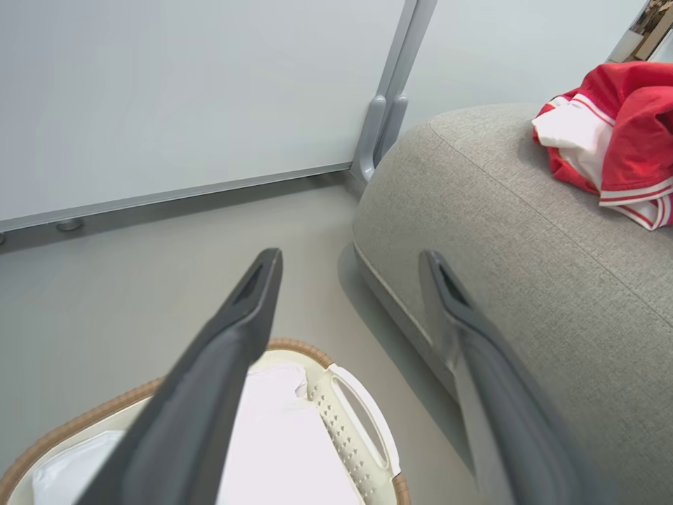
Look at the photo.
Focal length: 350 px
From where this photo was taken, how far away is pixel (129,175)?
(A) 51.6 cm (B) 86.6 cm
A

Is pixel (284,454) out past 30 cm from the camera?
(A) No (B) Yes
B

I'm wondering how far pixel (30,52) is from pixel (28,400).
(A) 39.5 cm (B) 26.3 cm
A

